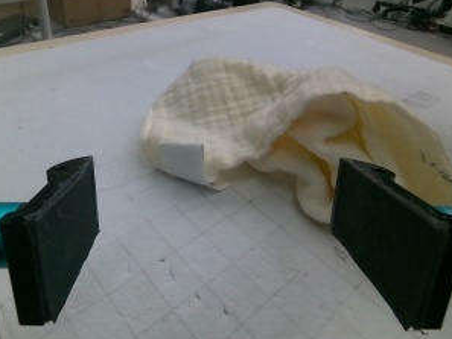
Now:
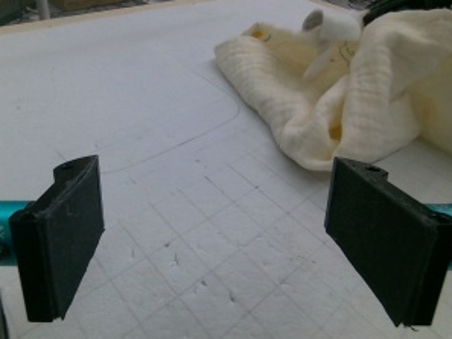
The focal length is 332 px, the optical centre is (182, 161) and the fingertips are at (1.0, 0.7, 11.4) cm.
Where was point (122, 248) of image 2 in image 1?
[119, 263]
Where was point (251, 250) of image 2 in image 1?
[245, 263]
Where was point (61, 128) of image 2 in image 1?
[61, 147]
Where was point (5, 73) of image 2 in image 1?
[7, 94]
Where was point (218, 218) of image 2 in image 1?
[212, 232]
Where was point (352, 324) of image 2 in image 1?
[342, 336]
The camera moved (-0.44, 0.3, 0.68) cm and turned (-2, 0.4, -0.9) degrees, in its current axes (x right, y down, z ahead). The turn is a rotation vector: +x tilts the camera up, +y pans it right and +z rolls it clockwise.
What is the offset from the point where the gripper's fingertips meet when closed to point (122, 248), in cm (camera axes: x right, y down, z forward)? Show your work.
Match in image 1: (119, 263)
Lens distortion: small
With the camera's turn undone = (119, 263) rotated by (2, -0.4, 0.9) degrees = (116, 250)
Shift in x = 116 − 122 = -6 px, too small to triangulate
Estimated depth ≈ 15.9 cm
Right of the camera = (x − centre x) × depth ÷ focal length = (122 − 182) × 15.9 ÷ 332 = -2.9 cm
Down from the camera = (y − centre y) × depth ÷ focal length = (248 − 161) × 15.9 ÷ 332 = 4.2 cm
From the fingertips = (right, down, depth) − fingertips = (-2.9, 4.2, 15.9) − (1.0, 0.7, 11.4) = (-3.9, 3.5, 4.5) cm
Between the fingers? no
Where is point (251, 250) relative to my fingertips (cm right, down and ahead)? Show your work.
Match in image 1: (245, 263)
Lens distortion: small
With the camera's turn undone = (245, 263) rotated by (2, -0.4, 0.9) degrees = (240, 251)
Shift in x = 240 − 251 = -11 px
Pixels from centre = 240 − 182 = 58 px
Depth = (focal length × move right − pixels from centre × move ahead) ÷ shift = (332 × (-0.44) − 58 × 0.68) ÷ (-11) = (-146.08 − 39.44) ÷ (-11) = -185.52 ÷ (-11) = 16.9 cm
Right of the camera = (x − centre x) × depth ÷ focal length = (251 − 182) × 16.9 ÷ 332 = 3.5 cm
Down from the camera = (y − centre y) × depth ÷ focal length = (250 − 161) × 16.9 ÷ 332 = 4.5 cm
From the fingertips = (right, down, depth) − fingertips = (3.5, 4.5, 16.9) − (1.0, 0.7, 11.4) = (2.5, 3.8, 5.5) cm
Between the fingers? no
